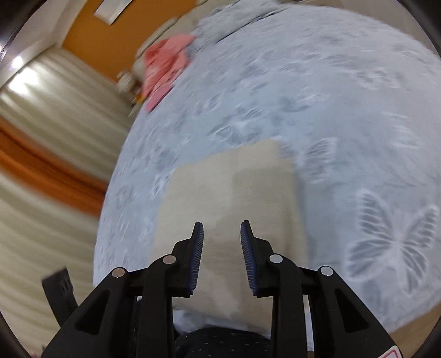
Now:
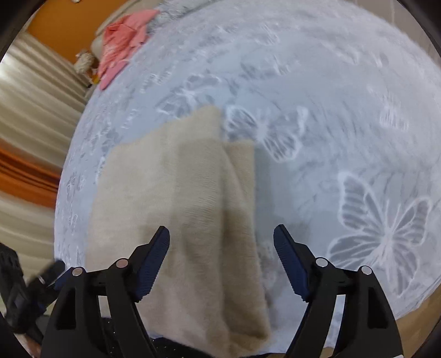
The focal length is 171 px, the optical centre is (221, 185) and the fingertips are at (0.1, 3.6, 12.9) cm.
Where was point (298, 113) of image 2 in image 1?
[327, 142]
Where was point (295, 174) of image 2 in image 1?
[324, 192]
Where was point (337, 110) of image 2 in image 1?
[357, 137]
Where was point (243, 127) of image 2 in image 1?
[285, 155]
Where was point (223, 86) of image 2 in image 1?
[267, 118]
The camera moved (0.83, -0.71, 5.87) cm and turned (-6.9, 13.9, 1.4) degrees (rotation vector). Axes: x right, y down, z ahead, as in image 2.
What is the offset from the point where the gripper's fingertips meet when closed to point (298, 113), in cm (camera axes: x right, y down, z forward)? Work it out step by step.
In image 1: (327, 142)
Lens distortion: too large to triangulate
Depth ≈ 18.5 cm
Right of the camera ≈ 9.6 cm
Down from the camera ≈ -8.9 cm
From the fingertips = (right, down, depth) − fingertips = (9.6, -8.9, 18.5) − (0.1, 3.6, 12.9) = (9.5, -12.5, 5.6) cm
Is that point where the fingertips would close? no
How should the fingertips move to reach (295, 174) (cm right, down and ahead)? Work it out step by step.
In image 1: (324, 192)
Lens distortion: too large to triangulate
Depth ≈ 16.8 cm
Right of the camera ≈ 7.8 cm
Down from the camera ≈ -1.1 cm
From the fingertips = (right, down, depth) − fingertips = (7.8, -1.1, 16.8) − (0.1, 3.6, 12.9) = (7.7, -4.7, 3.9) cm
Is that point where the fingertips would close? no
